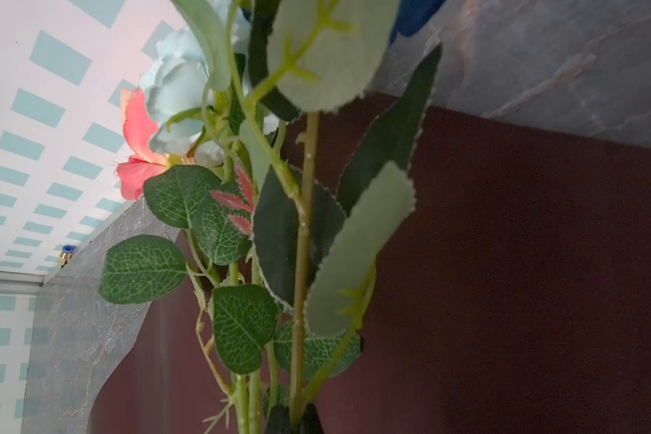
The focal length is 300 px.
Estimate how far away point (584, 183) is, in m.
0.09
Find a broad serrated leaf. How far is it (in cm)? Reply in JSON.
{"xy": [143, 271], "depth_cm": 12.7}
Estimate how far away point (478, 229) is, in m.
0.10
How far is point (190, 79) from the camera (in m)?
0.13
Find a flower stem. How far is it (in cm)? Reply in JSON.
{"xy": [295, 359], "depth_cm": 8.3}
